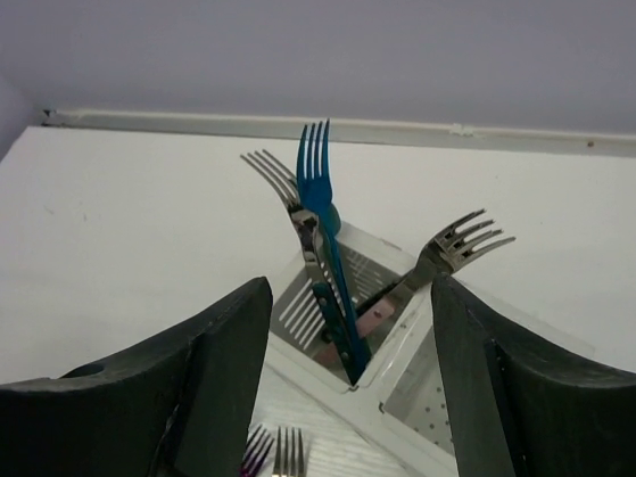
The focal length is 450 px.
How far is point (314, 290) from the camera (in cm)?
30.2
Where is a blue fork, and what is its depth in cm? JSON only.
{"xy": [312, 167], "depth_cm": 27.5}
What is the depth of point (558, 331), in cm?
25.6
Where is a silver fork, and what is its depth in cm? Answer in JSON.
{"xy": [289, 465], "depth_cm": 35.4}
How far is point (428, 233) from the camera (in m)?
0.446
